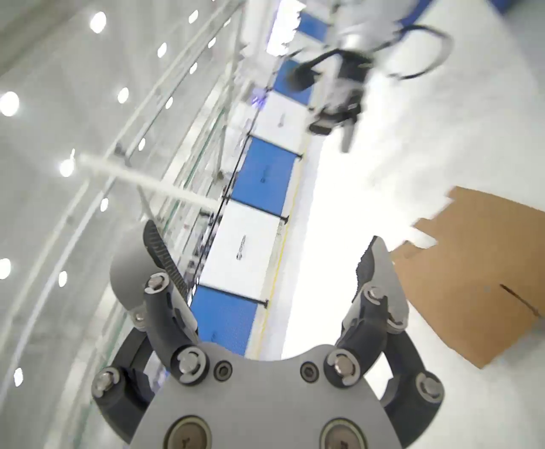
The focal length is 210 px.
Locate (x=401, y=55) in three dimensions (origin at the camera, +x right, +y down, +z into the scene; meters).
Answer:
(0.344, -0.443, 0.478)

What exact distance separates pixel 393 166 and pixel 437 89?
147mm

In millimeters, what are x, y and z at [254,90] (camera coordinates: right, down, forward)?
(-313, -4049, 5816)

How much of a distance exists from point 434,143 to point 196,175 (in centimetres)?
576.1

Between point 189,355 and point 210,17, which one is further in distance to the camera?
point 210,17

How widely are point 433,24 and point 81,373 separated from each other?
606.2 centimetres

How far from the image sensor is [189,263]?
517.5 cm

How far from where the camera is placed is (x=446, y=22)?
34.7cm

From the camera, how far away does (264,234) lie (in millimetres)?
3469

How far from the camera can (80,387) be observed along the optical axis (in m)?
3.483

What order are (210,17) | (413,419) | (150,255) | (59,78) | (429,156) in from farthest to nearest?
(210,17) → (59,78) → (429,156) → (150,255) → (413,419)

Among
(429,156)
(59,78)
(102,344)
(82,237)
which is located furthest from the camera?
(102,344)

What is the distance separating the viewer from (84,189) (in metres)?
3.396

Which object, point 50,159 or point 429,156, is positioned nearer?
point 429,156

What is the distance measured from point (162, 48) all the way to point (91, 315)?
613.6cm

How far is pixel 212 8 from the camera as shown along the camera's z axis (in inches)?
209.67

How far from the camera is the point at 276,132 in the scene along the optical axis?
13.283ft

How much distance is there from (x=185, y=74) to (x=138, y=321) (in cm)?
651.3

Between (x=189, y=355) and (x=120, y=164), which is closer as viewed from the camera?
(x=189, y=355)

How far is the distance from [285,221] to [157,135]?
3.887m

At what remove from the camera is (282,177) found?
383.7cm

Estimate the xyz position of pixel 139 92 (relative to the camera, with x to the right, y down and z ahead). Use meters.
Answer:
(-2.717, -2.970, 4.214)

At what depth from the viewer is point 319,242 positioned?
0.596 meters
